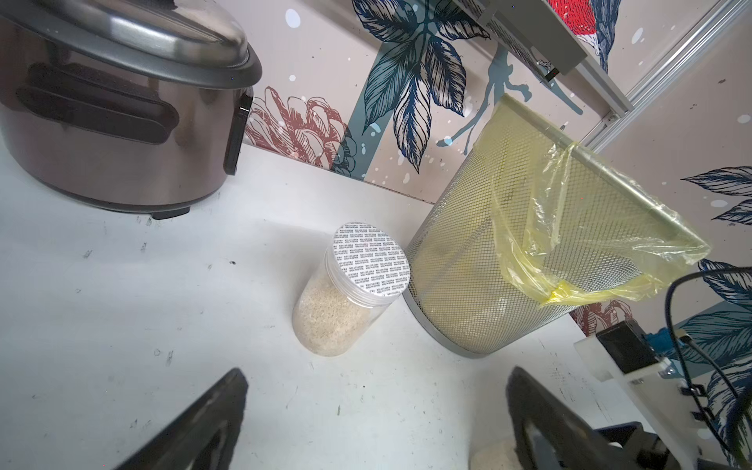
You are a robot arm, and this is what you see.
Was the camera aimed too far right to have the steel rice cooker centred? Return JSON. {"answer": "yes"}
If a printed copy of the photo were rotated by 180 degrees once, where would the steel rice cooker be, left or right? Return JSON. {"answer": "right"}
